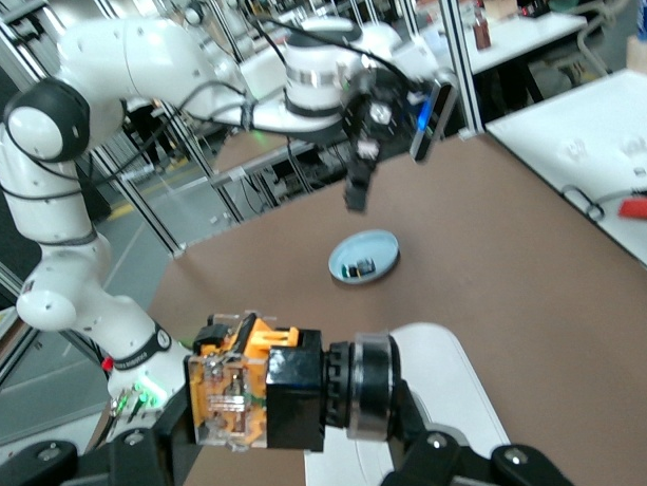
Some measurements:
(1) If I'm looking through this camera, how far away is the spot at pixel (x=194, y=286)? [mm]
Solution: 1290 mm.
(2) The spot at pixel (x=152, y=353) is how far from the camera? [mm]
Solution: 885 mm.
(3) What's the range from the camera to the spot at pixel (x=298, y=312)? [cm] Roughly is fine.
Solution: 99 cm.
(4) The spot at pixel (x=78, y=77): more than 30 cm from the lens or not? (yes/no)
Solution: Yes.
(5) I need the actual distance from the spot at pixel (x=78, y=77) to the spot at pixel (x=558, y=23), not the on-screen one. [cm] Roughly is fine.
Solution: 223 cm.
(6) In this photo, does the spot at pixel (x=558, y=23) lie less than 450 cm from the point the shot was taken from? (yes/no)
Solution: Yes.
